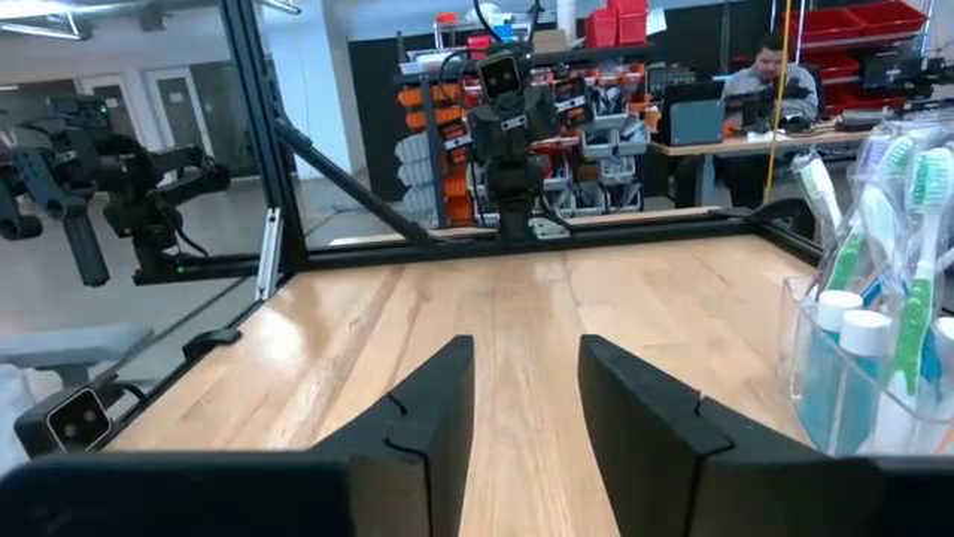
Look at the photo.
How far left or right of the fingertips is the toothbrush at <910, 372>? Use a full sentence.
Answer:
To line the gripper up with the toothbrush at <910, 372>, it needs to move 21.7 centimetres right.
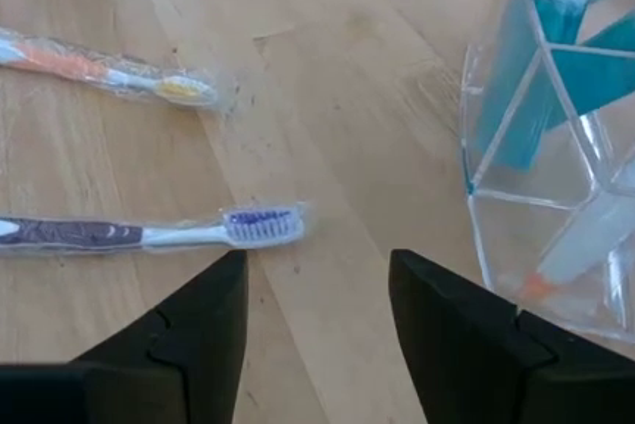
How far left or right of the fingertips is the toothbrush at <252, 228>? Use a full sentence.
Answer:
To line the gripper up with the toothbrush at <252, 228>, it needs to move 1.9 centimetres left.
